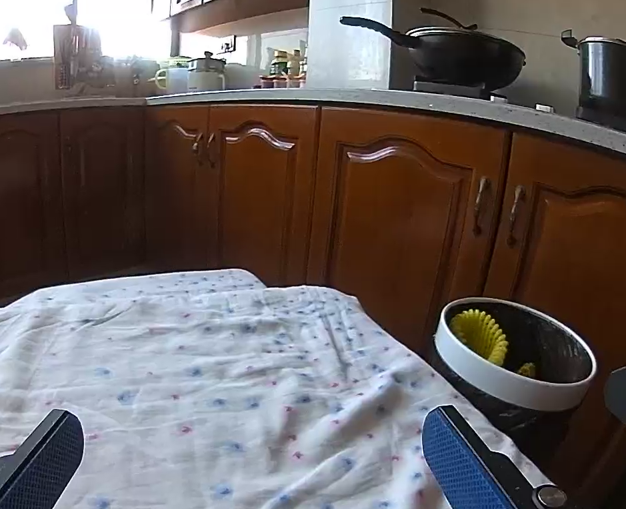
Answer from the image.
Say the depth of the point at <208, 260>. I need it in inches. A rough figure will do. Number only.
53
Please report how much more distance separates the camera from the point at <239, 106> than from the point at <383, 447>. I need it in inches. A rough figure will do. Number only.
33
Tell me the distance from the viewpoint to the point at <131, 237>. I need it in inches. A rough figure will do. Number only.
62
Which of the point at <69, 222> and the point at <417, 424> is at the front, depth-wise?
point at <417, 424>
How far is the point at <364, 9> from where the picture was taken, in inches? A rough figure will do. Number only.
43
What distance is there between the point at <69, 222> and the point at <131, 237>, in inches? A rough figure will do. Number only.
11
